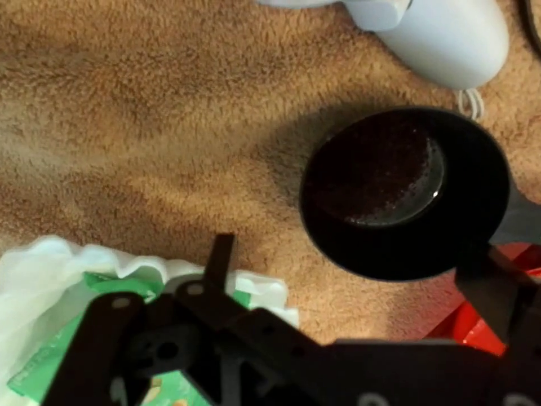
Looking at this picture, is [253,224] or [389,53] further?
[253,224]

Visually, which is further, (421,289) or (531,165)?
(421,289)

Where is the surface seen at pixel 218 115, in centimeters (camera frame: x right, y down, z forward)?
(-2.4, -4.1, 19.3)

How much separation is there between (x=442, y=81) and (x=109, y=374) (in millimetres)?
169

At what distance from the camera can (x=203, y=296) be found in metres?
0.112

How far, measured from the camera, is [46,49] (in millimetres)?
181

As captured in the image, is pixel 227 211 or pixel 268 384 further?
pixel 227 211

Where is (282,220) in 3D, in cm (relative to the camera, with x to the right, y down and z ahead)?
(0.6, 0.9, 22.2)

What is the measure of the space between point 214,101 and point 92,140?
57 mm

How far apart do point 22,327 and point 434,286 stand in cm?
21.5

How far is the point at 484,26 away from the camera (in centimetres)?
16.0

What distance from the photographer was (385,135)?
0.668ft

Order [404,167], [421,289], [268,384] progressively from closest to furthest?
[268,384]
[404,167]
[421,289]

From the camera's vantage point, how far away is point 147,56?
182mm

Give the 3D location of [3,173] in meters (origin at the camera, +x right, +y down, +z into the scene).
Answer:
(-0.132, -0.014, 0.203)

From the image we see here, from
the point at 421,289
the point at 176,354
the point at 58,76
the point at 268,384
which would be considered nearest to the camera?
the point at 268,384

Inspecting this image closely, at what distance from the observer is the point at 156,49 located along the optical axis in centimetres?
18.3

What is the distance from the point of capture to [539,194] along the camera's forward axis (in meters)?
0.224

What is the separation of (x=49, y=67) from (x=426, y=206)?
0.626 feet

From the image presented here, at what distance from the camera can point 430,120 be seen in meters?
0.188

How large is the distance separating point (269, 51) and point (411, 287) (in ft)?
0.508

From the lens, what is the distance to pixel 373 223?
223 millimetres

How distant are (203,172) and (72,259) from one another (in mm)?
73
